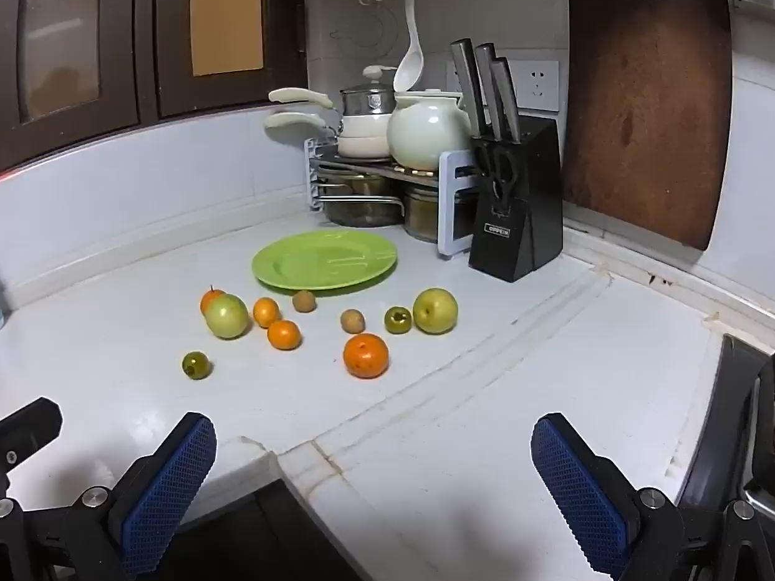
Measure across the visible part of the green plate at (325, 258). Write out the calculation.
Actual span ≈ 21.8 cm
Opposite edges: (251, 266), (396, 254)
Span in the image = sqrt((396 - 251)^2 + (266 - 254)^2) = 145 px
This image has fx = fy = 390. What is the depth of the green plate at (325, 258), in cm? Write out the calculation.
Distance = focal length * actual span / span in the image = 390 * 21.8 / 145 = 58.6 cm
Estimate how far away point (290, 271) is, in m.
0.570
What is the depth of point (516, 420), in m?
0.303
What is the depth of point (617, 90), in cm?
42.1
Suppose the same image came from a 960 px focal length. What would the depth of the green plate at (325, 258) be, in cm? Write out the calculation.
Distance = focal length * actual span / span in the image = 960 * 21.8 / 145 = 144.3 cm
